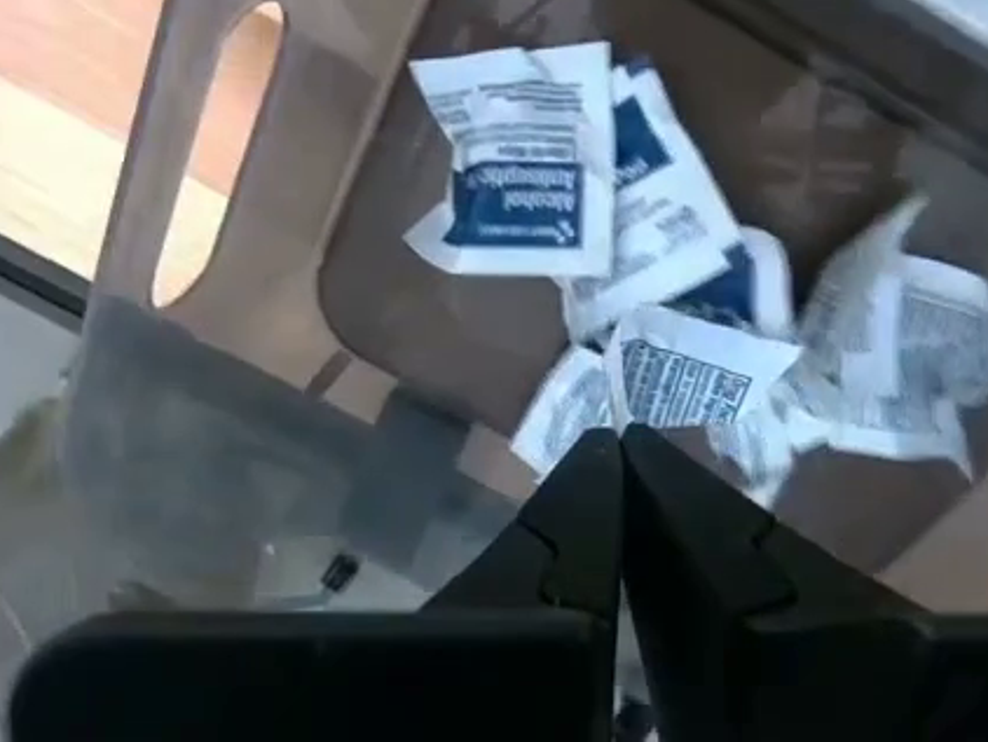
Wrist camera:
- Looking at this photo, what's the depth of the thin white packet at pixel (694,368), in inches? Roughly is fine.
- 7 inches
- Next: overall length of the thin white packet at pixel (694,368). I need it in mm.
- 42 millimetres
